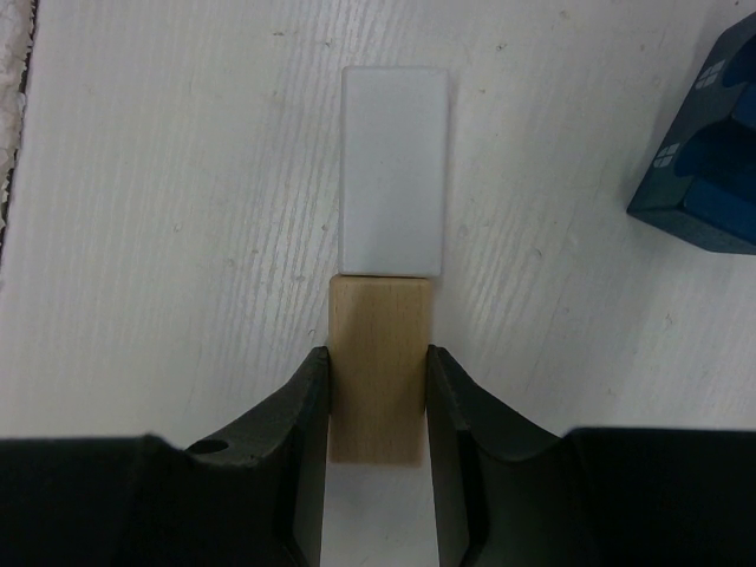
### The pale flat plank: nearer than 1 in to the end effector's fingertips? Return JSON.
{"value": false}

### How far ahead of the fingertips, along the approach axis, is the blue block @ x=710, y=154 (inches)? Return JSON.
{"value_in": 0.9}

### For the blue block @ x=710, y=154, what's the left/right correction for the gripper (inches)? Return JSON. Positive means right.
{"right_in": 3.4}

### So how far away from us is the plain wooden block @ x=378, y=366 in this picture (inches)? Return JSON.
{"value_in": 5.3}

